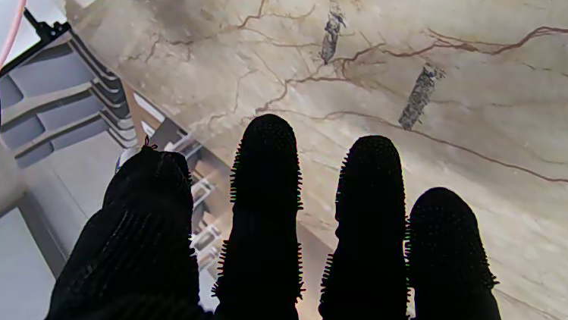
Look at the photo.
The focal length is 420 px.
The distance between the lens and the surface at (511,32) is 0.144 metres.
In the depth comparison of the surface at (0,265) and the surface at (550,41), the closer one is the surface at (550,41).
The direct distance between the surface at (550,41) and the surface at (80,172) works out to 0.775 metres.
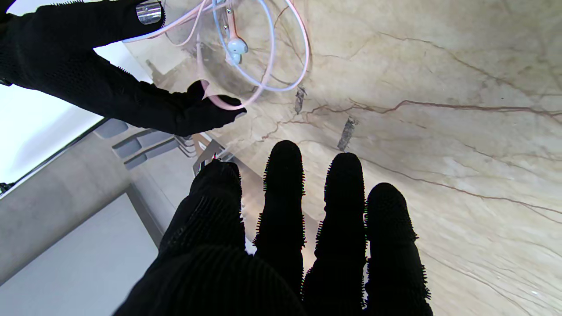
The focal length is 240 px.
The distance between the lens and the surface at (344,48) is 0.145 metres.
In the depth comparison of the surface at (96,142) and the surface at (38,98), the closer one is the surface at (96,142).
The direct distance between the surface at (433,60) and the surface at (344,48) works out to 0.051 metres.
